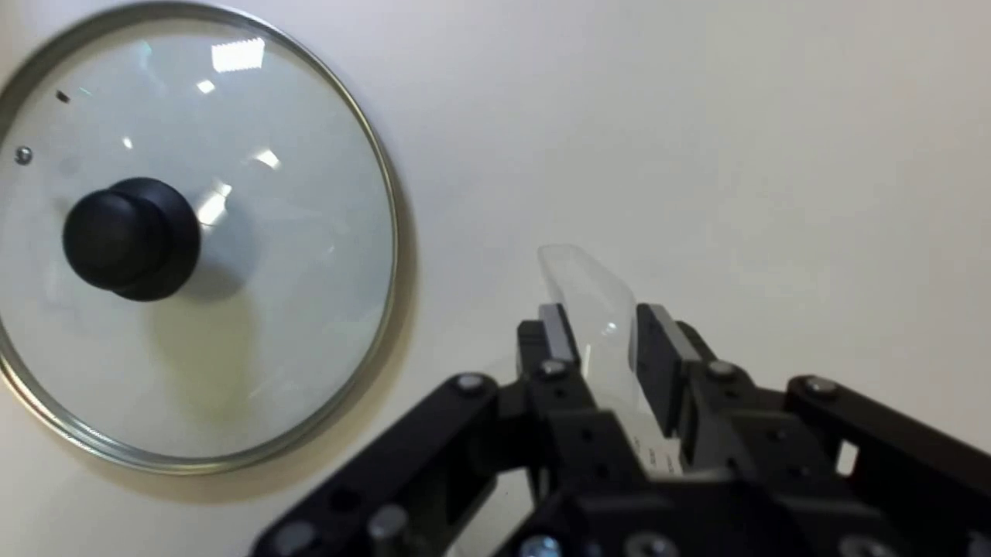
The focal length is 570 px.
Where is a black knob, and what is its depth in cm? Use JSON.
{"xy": [132, 227], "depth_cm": 25.0}
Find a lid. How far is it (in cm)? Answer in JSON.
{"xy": [187, 182], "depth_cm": 30.6}
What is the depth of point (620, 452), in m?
0.09
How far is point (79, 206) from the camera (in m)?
0.25
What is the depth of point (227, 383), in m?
0.31
